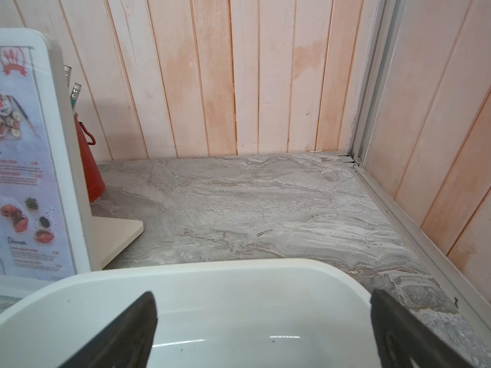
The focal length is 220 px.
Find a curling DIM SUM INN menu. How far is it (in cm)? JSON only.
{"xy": [14, 225], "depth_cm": 20.6}
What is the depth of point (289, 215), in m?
0.327
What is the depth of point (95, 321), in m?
0.171
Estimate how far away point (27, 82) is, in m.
0.171
